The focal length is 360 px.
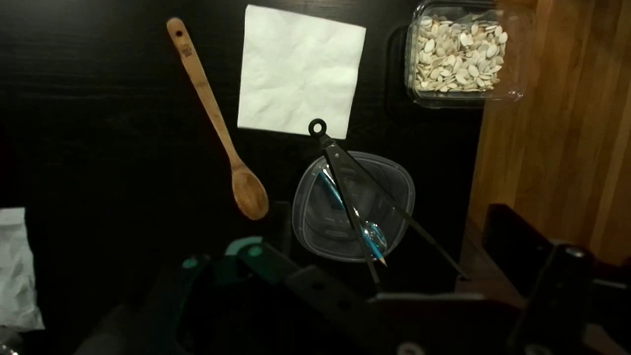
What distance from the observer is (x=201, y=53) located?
49.1 centimetres

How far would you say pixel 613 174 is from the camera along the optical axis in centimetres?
157.8

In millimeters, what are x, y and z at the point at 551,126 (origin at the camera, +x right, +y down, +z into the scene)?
(948, -212, 1468)

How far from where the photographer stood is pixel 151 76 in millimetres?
487

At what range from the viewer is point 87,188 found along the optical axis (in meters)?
0.51

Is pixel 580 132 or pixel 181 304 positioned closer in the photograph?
pixel 181 304

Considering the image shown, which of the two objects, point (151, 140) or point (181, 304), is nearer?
point (181, 304)

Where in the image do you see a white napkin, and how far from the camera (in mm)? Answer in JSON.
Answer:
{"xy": [300, 69], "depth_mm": 519}

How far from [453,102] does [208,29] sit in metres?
0.35

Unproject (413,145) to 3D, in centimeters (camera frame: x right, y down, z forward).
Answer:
(15.5, -5.4, 58.6)

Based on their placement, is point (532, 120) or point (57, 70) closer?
point (57, 70)

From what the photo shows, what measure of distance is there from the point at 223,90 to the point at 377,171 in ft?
0.80

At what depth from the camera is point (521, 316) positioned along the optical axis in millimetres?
80

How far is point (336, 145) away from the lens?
17.75 inches

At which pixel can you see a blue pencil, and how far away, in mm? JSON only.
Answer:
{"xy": [372, 247], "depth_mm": 523}

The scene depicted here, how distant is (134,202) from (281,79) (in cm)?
27.8

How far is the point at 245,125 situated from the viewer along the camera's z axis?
52.4 centimetres

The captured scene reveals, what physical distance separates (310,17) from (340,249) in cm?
33.5

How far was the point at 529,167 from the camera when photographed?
1495mm
